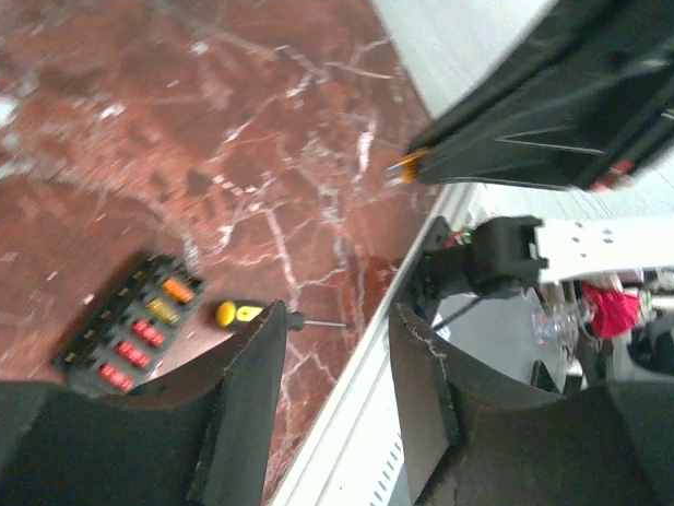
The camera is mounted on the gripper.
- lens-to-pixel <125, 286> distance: 27.5 centimetres
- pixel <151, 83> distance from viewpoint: 32.9 centimetres
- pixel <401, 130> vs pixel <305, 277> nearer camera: Pixel <305, 277>
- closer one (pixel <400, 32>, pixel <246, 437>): Pixel <246, 437>
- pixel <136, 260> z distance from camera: 29.3 centimetres
